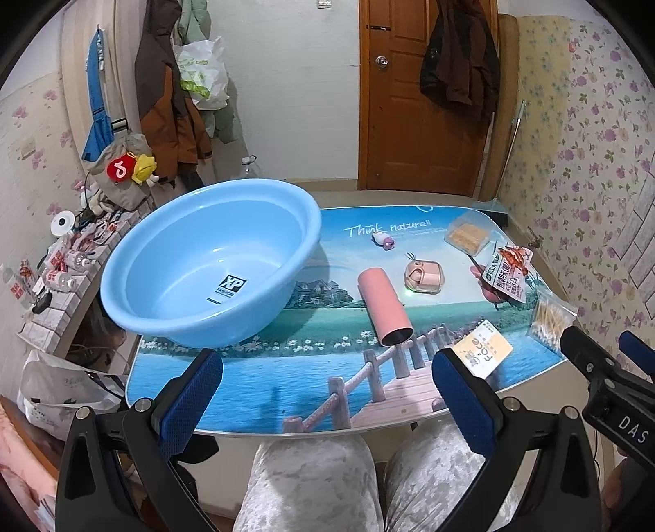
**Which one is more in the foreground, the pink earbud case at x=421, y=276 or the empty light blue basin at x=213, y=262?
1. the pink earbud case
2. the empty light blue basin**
1.

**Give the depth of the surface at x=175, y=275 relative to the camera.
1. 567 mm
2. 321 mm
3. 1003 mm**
2.

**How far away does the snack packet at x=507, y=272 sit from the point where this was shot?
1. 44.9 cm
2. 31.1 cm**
2.

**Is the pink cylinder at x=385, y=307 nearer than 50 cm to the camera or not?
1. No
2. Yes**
2.

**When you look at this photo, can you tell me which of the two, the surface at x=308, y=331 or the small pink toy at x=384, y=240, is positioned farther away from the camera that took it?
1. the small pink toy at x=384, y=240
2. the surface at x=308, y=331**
1.

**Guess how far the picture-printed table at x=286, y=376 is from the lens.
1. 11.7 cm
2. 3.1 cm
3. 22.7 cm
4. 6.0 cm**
3.

